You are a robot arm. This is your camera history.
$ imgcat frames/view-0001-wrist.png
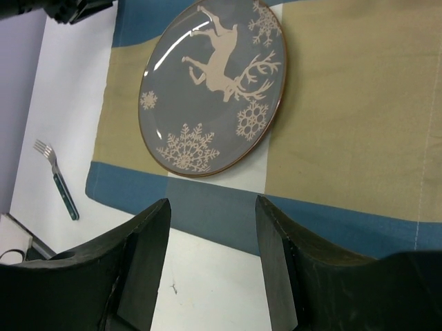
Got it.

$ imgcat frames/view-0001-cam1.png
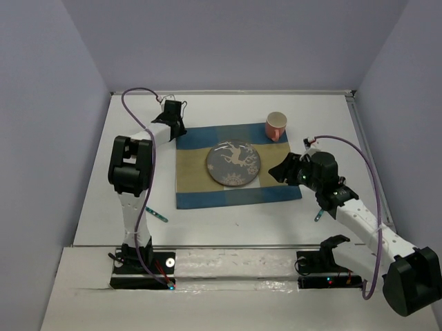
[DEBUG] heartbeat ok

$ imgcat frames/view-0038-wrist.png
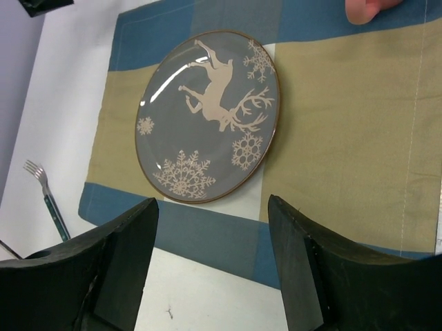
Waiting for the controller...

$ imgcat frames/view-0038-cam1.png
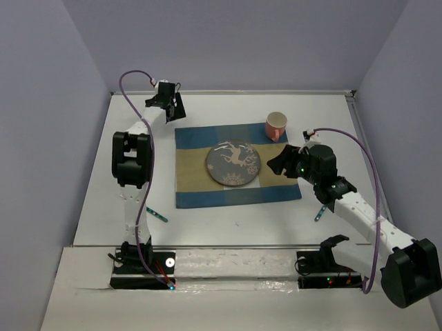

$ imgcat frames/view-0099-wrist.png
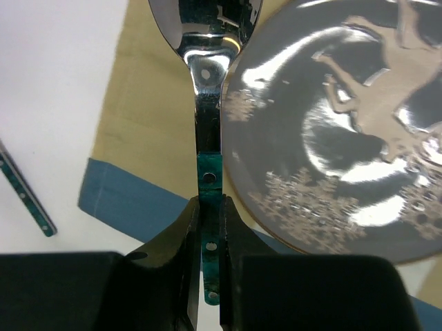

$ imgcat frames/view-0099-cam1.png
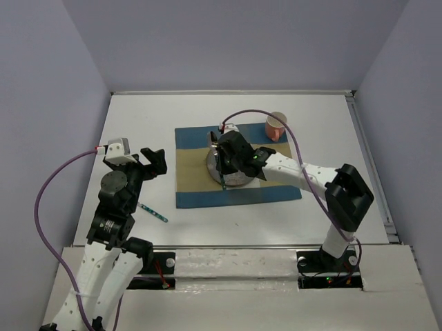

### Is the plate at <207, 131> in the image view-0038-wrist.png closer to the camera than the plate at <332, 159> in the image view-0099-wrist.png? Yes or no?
No

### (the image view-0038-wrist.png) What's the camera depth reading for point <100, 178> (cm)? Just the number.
43.9

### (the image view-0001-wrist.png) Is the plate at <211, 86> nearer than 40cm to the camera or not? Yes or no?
Yes

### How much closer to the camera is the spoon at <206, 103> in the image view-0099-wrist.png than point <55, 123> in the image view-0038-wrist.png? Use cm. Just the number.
43.6

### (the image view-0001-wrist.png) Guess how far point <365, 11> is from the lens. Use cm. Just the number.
23.2

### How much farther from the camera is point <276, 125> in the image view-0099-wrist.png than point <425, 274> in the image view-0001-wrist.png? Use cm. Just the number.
19.1

